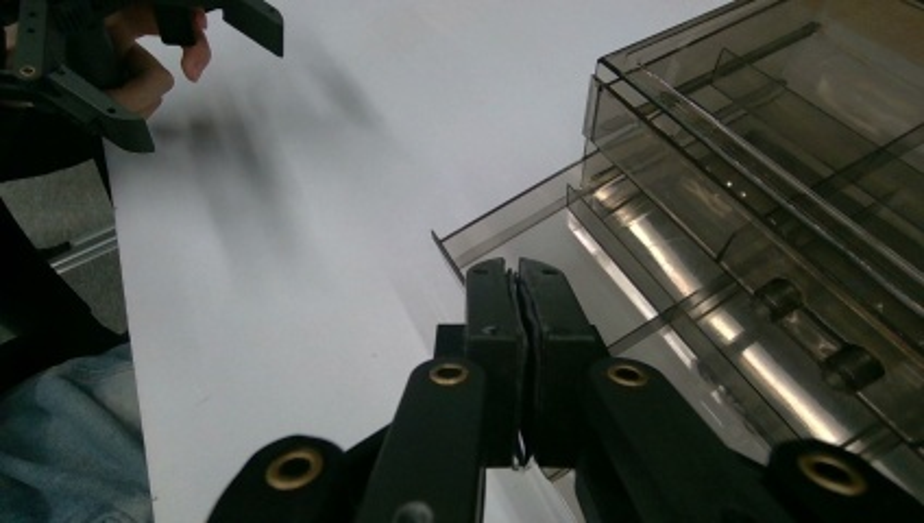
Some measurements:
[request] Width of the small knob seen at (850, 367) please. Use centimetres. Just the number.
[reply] 1.2
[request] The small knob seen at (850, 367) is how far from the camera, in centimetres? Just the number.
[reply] 12.8
